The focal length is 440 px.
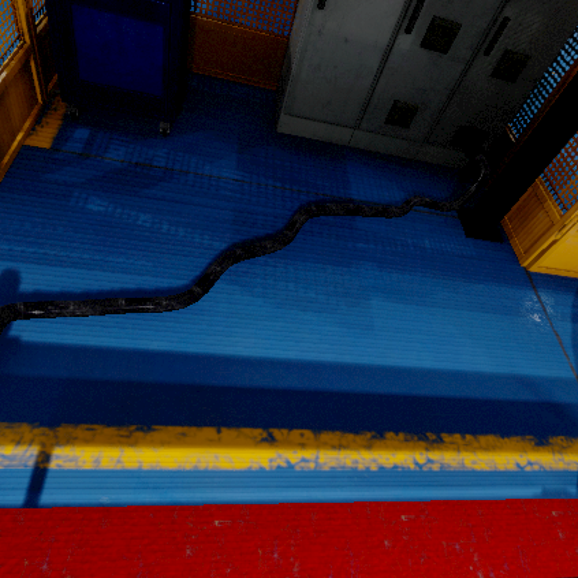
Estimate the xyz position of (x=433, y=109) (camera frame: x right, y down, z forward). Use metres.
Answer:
(1.30, -1.61, 3.71)

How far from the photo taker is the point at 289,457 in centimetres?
232

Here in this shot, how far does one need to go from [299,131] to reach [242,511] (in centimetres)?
322

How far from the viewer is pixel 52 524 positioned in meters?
1.45

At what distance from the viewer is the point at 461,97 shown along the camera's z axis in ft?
11.8

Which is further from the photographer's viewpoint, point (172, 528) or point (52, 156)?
point (52, 156)

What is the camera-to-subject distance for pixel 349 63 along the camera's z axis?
3.36 metres

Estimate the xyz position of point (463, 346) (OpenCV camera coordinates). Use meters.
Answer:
(1.21, 0.39, 2.99)

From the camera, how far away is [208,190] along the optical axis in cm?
328

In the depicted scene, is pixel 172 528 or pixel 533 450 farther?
pixel 533 450

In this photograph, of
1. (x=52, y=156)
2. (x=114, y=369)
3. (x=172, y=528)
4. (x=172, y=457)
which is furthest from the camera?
(x=52, y=156)

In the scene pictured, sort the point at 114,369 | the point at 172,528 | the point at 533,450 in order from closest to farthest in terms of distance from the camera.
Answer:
the point at 172,528, the point at 114,369, the point at 533,450

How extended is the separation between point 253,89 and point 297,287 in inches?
94.3

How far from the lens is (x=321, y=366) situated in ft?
8.71

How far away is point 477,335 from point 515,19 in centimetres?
242

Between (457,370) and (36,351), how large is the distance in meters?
2.45

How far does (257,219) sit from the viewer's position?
3.22 m

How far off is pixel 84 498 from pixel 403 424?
5.38 ft

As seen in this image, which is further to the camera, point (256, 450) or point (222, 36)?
point (222, 36)

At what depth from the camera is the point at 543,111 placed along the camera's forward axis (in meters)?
3.50

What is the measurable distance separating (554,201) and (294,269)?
7.19ft

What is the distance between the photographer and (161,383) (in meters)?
2.39

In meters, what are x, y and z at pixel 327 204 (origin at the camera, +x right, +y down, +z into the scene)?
(0.31, -0.68, 3.41)
